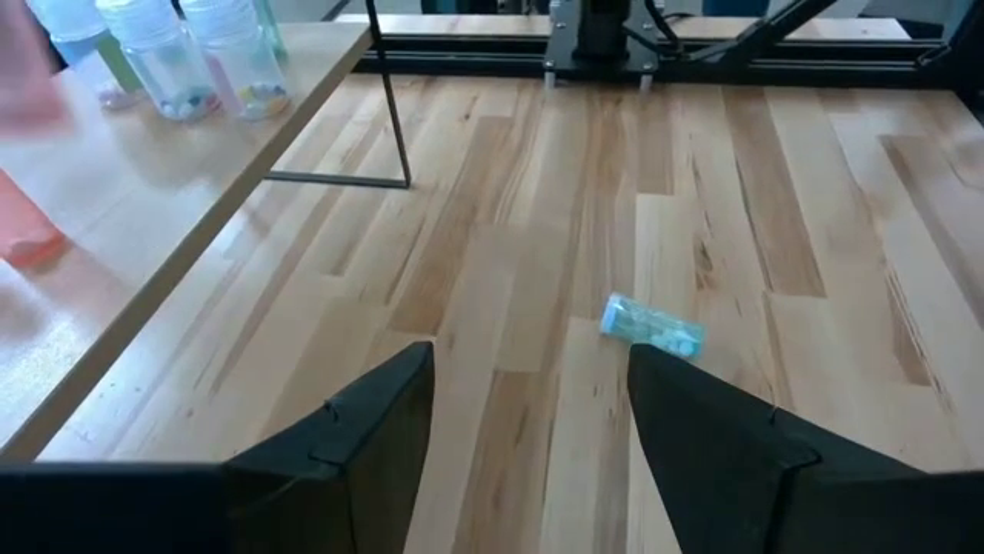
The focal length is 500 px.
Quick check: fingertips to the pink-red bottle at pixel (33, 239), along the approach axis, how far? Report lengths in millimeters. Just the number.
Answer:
103
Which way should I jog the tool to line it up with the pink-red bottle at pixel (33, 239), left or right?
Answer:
left
